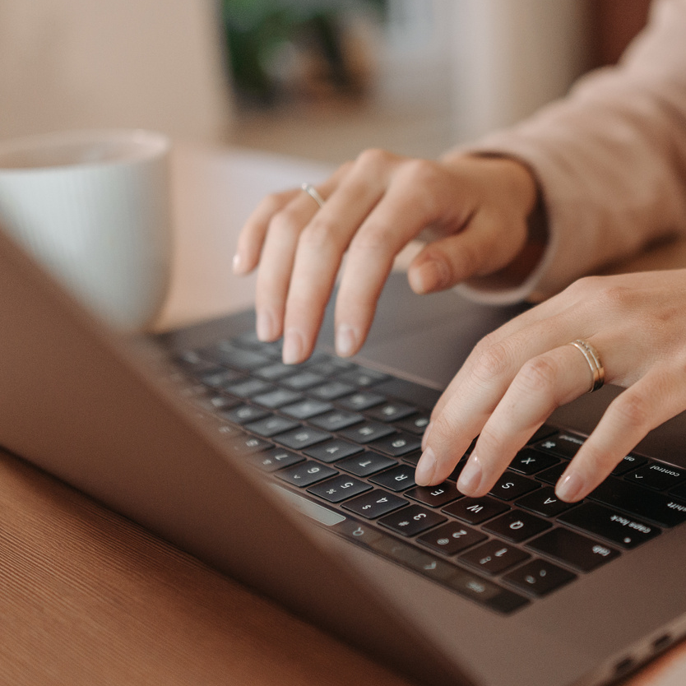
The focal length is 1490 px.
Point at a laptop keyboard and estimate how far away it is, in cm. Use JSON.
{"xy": [429, 525], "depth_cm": 57.0}
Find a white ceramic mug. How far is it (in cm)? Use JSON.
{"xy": [88, 213], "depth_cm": 80.9}
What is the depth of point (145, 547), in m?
0.59
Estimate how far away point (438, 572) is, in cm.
53.8
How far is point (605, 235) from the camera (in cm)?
94.1
